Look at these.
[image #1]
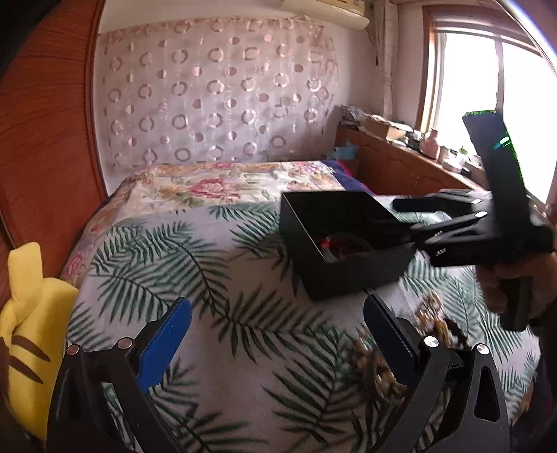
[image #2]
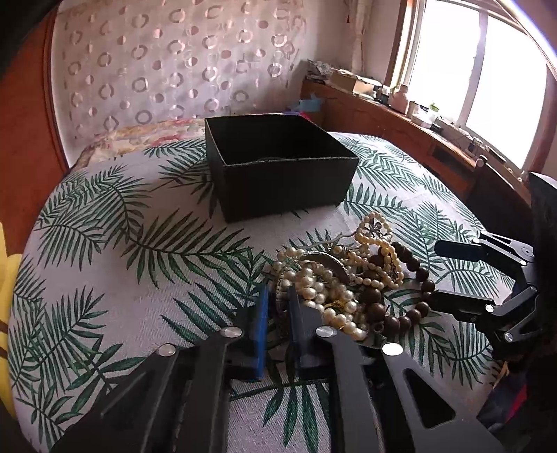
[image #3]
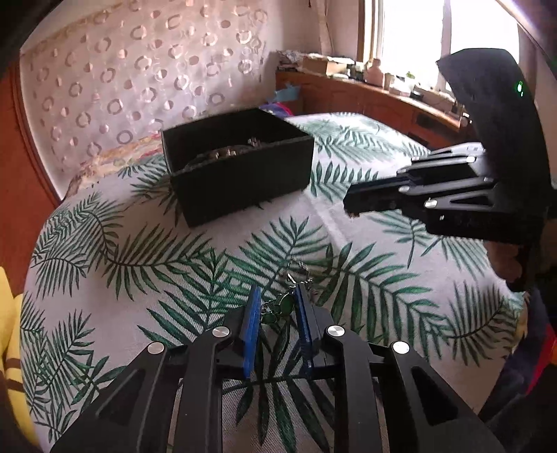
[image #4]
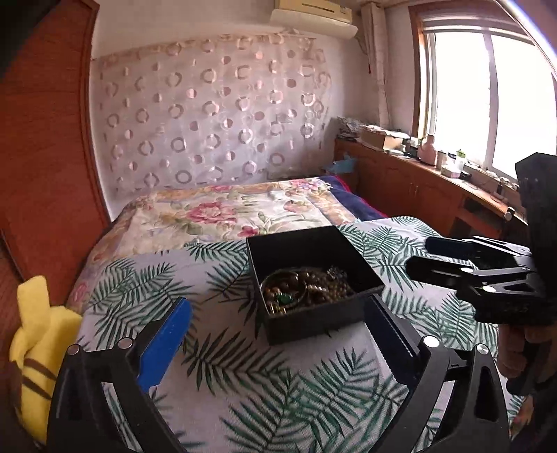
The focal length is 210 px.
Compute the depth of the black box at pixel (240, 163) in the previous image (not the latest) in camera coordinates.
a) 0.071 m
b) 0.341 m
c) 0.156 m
c
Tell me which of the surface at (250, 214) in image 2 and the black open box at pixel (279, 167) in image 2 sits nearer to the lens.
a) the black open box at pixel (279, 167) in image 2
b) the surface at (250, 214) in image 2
a
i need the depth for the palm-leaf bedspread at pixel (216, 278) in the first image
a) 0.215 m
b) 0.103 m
a
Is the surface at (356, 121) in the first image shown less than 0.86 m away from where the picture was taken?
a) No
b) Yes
a
